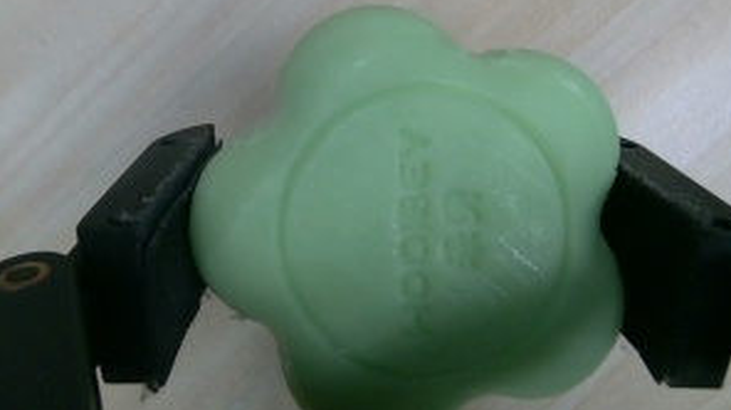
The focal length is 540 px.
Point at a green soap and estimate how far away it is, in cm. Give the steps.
Position in the image: (396, 235)
Edge pixels: (193, 214), (598, 214)
Size in the image = 598 - 193 = 405 px
Actual size ≈ 5.7 cm
Depth = focal length · actual size / size in the image = 540 · 5.7 / 405 = 7.6 cm
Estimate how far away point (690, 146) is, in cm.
13.7
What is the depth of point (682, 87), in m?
0.137
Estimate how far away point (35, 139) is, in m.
0.137
